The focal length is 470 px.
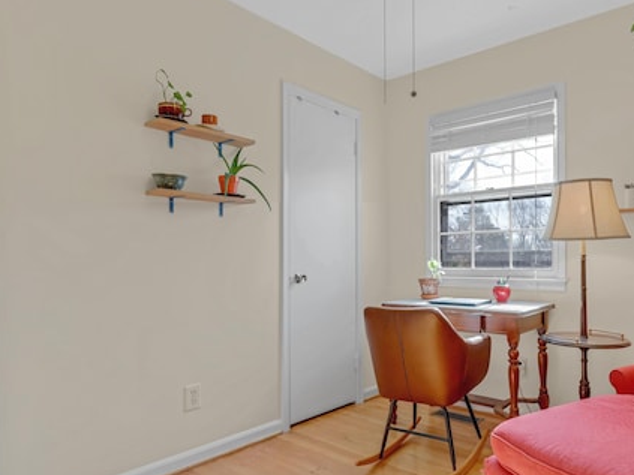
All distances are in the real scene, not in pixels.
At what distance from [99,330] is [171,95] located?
1.19m

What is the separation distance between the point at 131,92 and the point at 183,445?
1.77 m

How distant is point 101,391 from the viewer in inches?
88.9

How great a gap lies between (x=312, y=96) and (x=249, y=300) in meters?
1.42

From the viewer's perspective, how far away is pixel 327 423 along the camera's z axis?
3.05 meters

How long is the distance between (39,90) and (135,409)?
57.5 inches

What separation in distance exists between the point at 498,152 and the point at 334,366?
6.17 feet

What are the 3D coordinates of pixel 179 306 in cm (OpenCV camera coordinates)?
(-69, 36, 254)

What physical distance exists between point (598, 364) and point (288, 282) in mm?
1949

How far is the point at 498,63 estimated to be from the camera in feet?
10.3

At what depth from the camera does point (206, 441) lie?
8.53 ft

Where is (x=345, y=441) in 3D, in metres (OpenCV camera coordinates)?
(0.17, 1.20, 2.73)

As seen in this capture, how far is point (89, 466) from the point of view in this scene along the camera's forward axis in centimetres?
219

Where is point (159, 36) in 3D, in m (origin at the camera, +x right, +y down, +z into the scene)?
(-0.76, -0.99, 2.53)

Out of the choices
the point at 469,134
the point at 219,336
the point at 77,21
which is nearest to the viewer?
the point at 77,21

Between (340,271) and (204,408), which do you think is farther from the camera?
(340,271)

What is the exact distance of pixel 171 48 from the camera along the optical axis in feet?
8.42

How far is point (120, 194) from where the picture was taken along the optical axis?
2351 millimetres

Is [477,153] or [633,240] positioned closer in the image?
[633,240]

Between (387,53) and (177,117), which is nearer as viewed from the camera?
(177,117)

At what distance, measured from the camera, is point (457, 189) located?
3.40m

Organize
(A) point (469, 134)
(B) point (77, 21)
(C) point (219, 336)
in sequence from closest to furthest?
1. (B) point (77, 21)
2. (C) point (219, 336)
3. (A) point (469, 134)

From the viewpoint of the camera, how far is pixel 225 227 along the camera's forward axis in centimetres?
275
